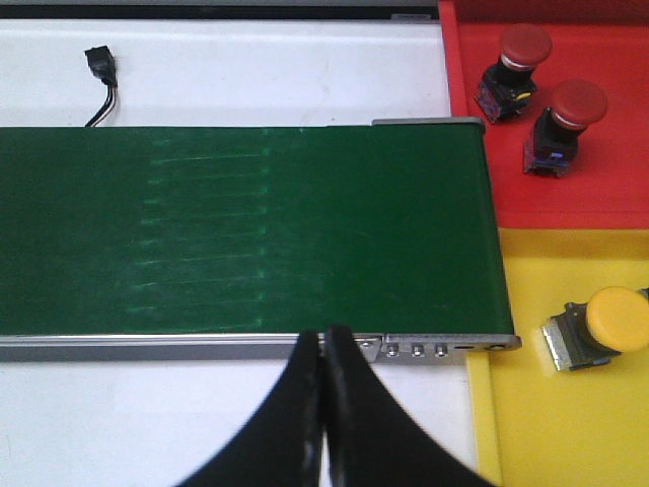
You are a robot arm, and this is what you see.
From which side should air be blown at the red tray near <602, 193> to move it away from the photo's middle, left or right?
Left.
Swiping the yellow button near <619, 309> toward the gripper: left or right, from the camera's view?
Left.
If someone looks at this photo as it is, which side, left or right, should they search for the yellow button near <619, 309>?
Right.
